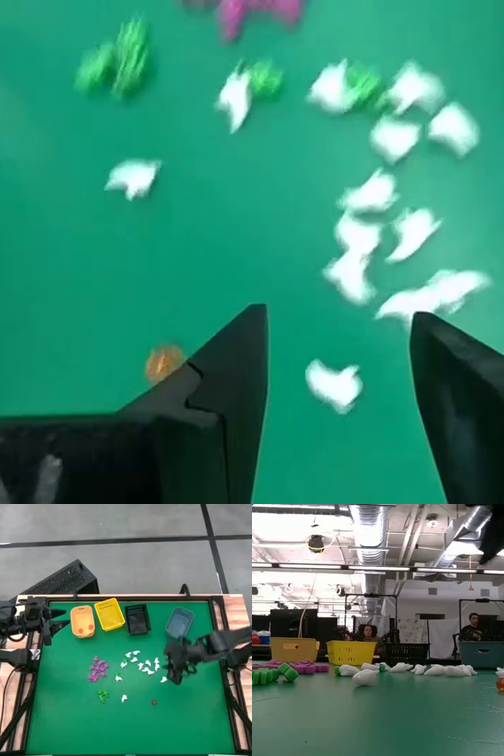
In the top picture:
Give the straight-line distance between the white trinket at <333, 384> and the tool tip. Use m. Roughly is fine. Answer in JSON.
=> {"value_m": 0.19}
